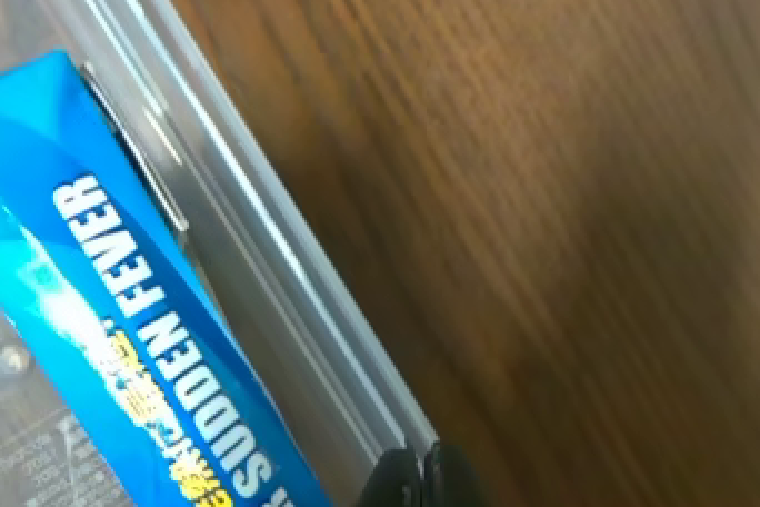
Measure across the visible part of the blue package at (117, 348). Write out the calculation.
True size ≈ 2.2 cm
Edges: (59, 390), (204, 287)
Apparent size = √((204 − 59)² + (390 − 287)²) = 178 px
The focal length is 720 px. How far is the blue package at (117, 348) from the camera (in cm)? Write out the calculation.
Depth = focal length × true size / apparent size = 720 × 2.2 / 178 = 8.9 cm
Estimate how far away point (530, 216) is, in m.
0.231
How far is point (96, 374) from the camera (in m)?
0.091
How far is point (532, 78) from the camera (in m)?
0.236
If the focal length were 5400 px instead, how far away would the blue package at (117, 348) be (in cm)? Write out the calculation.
Depth = focal length × true size / apparent size = 5400 × 2.2 / 178 = 66.7 cm
